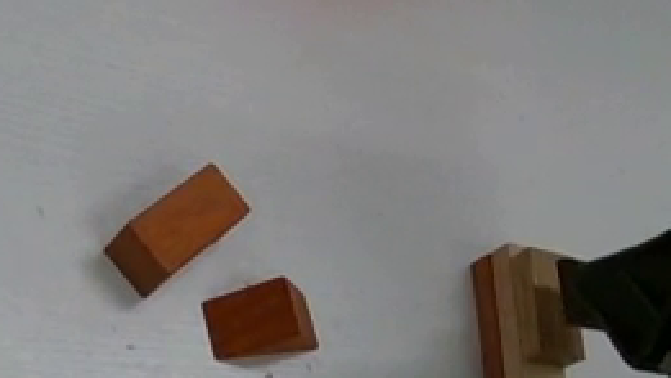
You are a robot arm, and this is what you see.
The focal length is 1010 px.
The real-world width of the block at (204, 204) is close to 2.9 cm.
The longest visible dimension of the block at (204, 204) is 6.5 cm.
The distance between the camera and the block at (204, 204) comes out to 45.6 cm.
